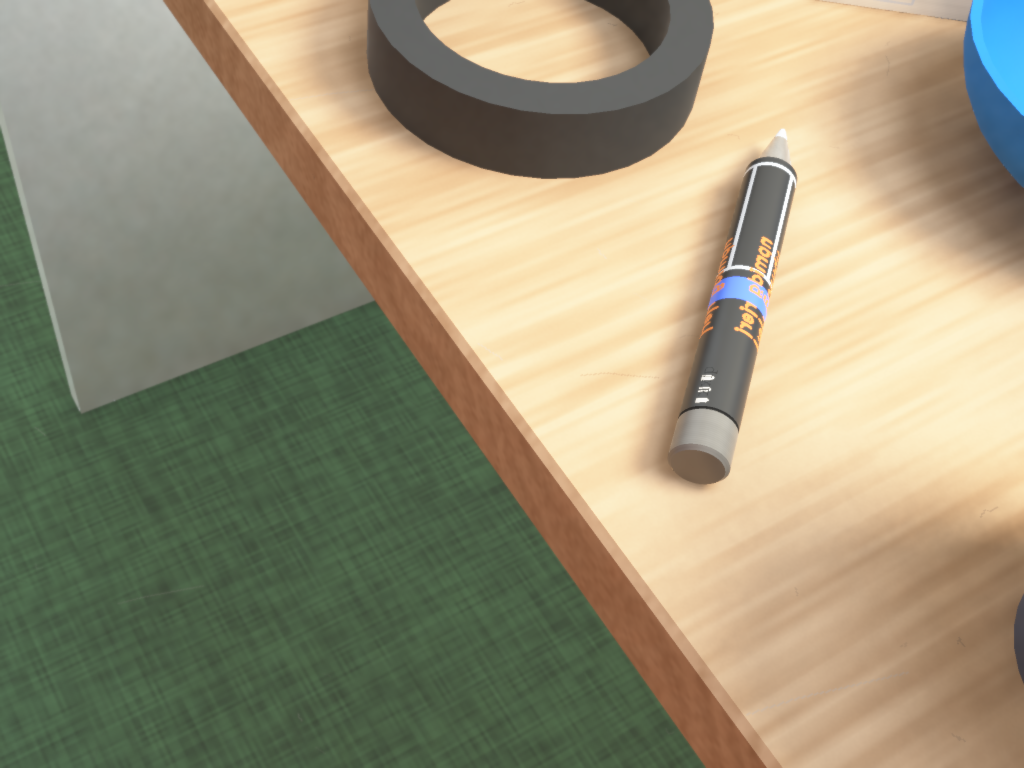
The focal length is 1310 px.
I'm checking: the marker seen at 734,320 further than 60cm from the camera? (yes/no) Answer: no
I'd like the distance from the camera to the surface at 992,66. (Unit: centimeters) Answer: 35.8cm
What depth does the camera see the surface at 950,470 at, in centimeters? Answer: 32.4cm
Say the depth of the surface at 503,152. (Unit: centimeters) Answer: 36.5cm
